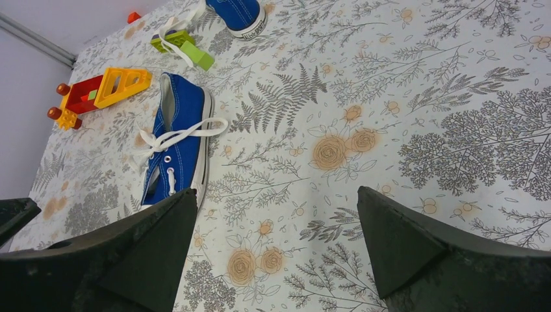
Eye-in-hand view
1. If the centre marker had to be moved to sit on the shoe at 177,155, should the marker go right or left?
Left
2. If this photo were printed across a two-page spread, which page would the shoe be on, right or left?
Left
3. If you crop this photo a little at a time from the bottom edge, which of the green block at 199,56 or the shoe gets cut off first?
The shoe
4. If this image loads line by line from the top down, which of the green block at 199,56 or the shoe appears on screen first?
The green block
